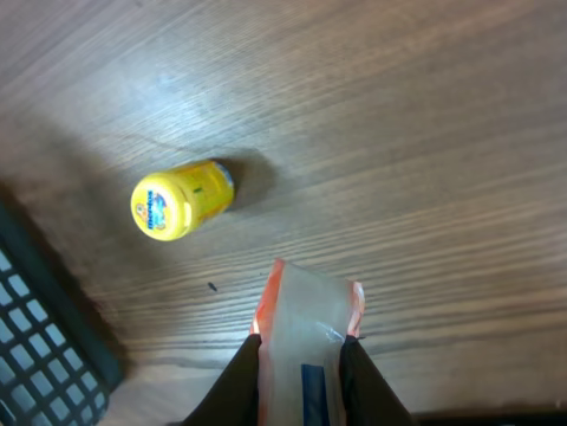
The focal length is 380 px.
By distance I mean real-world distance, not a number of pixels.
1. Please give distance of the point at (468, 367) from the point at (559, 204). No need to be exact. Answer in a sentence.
From the point at (468, 367) to the point at (559, 204) it is 18 cm.
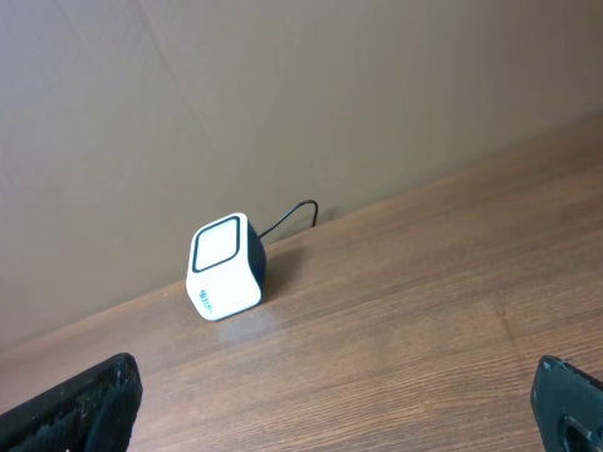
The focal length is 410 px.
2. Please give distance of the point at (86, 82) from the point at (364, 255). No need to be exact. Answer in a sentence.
From the point at (86, 82) to the point at (364, 255) it is 47 cm.
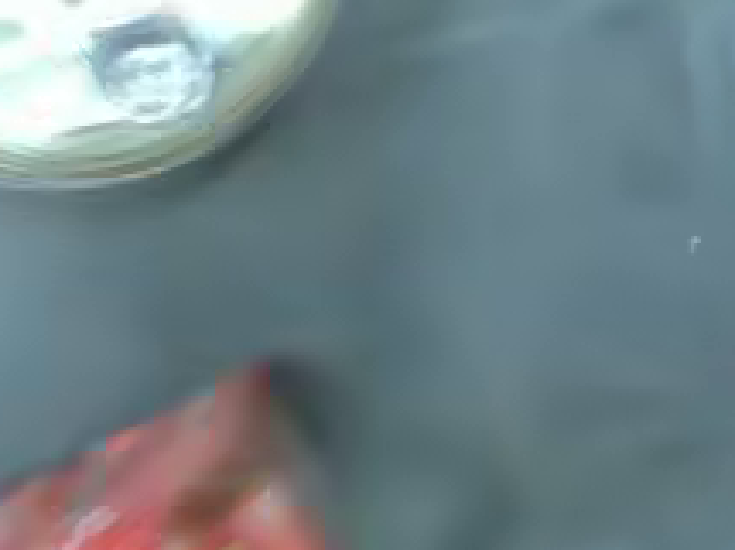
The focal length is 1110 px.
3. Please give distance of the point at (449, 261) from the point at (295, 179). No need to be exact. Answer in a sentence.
From the point at (449, 261) to the point at (295, 179) it is 3 cm.
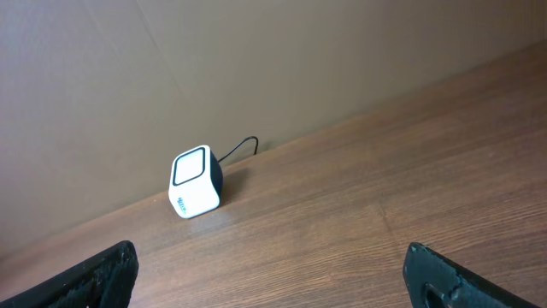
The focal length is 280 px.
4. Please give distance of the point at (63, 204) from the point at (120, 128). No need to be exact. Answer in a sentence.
From the point at (63, 204) to the point at (120, 128) it is 30 cm.
